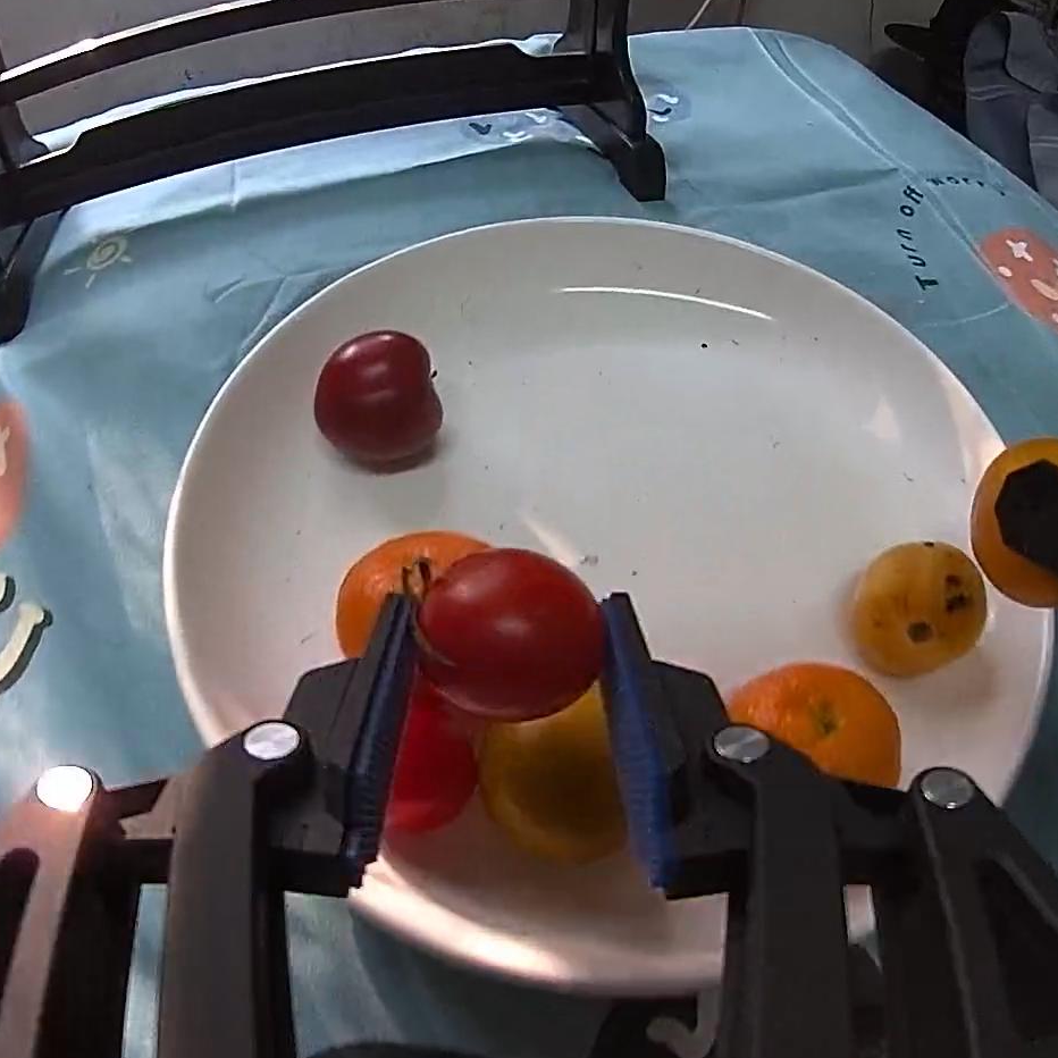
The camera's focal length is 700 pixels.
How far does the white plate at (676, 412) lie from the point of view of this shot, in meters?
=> 0.236m
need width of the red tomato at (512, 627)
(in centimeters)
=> 3.0cm
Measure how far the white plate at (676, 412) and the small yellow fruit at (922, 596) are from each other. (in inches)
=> 4.3in
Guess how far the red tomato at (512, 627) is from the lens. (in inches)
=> 4.1in
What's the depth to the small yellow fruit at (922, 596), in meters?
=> 0.152m
